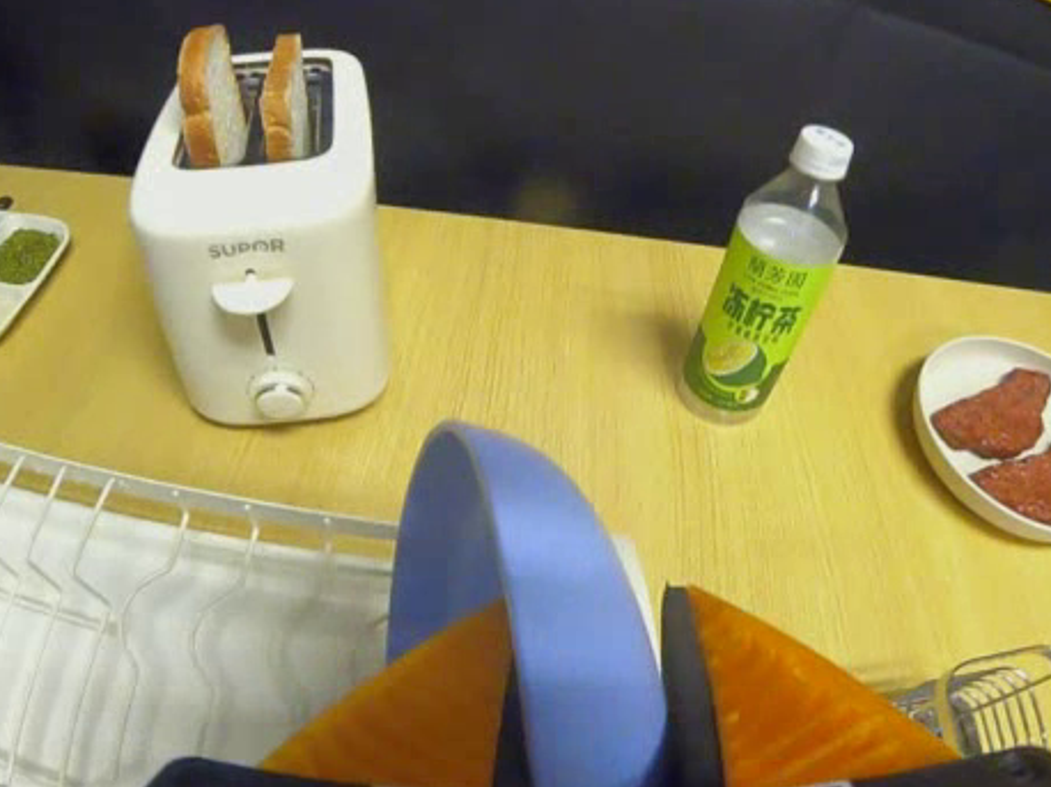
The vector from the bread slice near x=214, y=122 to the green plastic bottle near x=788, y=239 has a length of 29.2 cm.
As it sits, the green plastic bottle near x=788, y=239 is 20.2 cm tall.
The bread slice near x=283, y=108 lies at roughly 32.9 cm from the camera.
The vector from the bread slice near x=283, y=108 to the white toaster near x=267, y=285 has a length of 10.2 cm.
